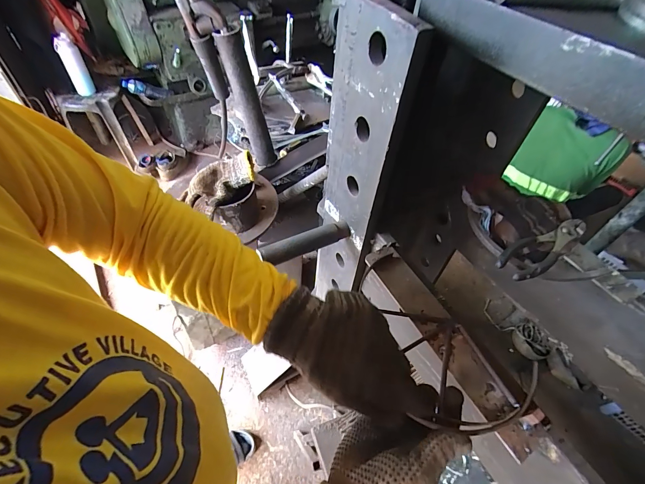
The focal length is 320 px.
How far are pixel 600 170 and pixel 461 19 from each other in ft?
4.42

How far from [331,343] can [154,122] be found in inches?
98.95

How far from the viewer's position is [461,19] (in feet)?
1.08

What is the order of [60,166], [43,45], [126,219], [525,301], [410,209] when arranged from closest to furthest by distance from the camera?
[60,166]
[126,219]
[525,301]
[410,209]
[43,45]

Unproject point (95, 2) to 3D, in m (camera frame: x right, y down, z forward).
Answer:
(-1.153, -1.216, 1.624)

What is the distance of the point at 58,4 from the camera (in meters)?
1.69

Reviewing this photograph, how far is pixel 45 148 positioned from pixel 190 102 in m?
2.09

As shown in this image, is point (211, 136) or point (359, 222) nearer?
point (359, 222)

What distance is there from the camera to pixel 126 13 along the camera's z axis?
57.62 inches

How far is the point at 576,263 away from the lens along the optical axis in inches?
19.03

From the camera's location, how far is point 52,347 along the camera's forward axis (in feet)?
0.62

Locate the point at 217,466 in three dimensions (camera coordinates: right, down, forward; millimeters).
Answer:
(-102, 218, 310)

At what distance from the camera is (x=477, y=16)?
0.32m

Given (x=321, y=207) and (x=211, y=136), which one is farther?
(x=211, y=136)

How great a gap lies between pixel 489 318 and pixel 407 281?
4.164 ft

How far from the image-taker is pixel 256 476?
1.07 meters

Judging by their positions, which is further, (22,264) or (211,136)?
(211,136)

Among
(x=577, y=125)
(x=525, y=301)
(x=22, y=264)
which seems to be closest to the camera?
(x=22, y=264)

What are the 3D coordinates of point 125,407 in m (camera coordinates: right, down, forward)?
(-0.136, 0.114, 0.221)

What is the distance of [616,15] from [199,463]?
21.93 inches

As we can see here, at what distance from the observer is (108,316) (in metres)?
0.24

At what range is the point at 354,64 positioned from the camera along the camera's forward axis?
0.38 meters

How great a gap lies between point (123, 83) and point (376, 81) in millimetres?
1885
